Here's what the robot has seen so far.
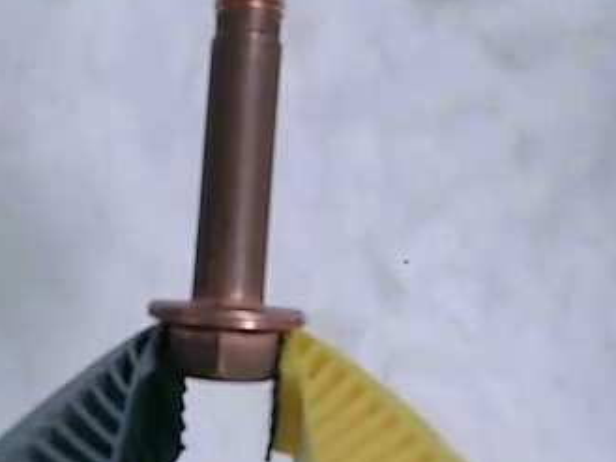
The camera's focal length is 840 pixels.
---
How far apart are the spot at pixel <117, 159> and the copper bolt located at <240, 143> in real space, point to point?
roughly 10.0 cm
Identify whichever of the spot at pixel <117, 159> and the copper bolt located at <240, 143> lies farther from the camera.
the spot at pixel <117, 159>
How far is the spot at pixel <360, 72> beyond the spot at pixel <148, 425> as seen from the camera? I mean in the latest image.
roughly 10.3 cm
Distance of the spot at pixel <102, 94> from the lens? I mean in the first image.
roughly 21.1 cm
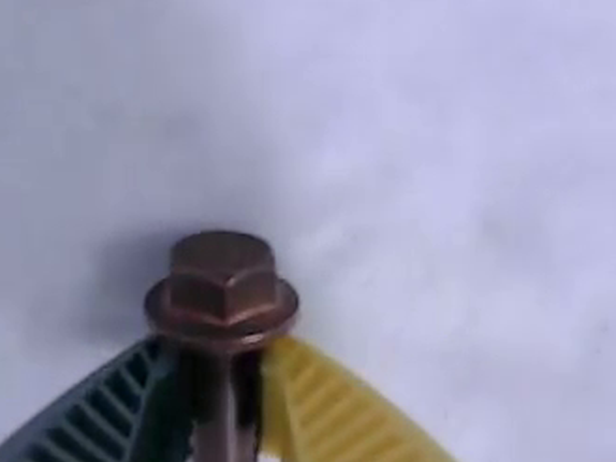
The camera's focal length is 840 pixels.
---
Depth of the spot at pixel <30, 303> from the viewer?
roughly 12.1 cm
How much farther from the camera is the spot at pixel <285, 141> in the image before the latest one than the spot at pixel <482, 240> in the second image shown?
8.4 cm
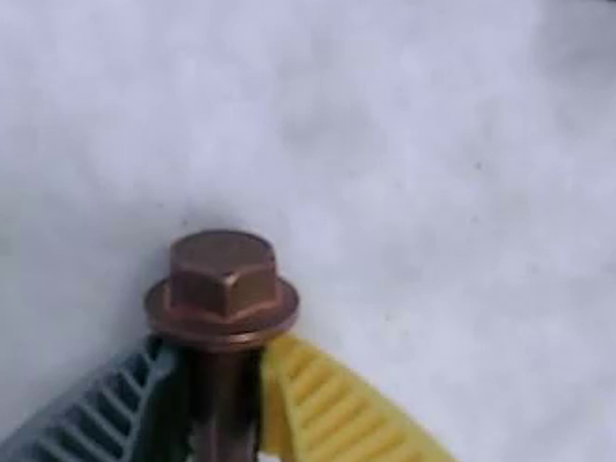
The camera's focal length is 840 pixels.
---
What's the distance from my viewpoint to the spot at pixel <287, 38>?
roughly 11.4 cm
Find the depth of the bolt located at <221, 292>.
roughly 10.8 cm
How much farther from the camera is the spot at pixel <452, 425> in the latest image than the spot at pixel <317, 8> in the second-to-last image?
2.1 cm
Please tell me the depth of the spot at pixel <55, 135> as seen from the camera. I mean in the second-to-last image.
roughly 11.4 cm
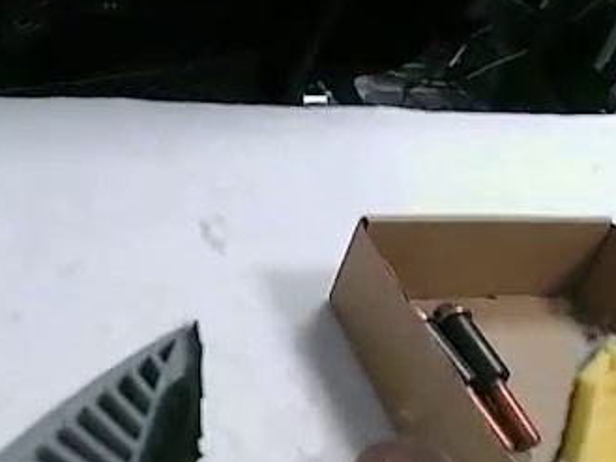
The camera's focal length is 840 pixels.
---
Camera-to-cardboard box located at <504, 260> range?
roughly 42.1 cm
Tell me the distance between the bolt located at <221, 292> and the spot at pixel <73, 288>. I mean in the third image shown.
roughly 2.9 cm
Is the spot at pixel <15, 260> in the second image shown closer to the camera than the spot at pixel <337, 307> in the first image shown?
yes
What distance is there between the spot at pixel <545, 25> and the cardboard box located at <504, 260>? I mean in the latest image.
roughly 179.3 cm
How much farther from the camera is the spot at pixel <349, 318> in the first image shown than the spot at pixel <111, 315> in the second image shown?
8.7 cm
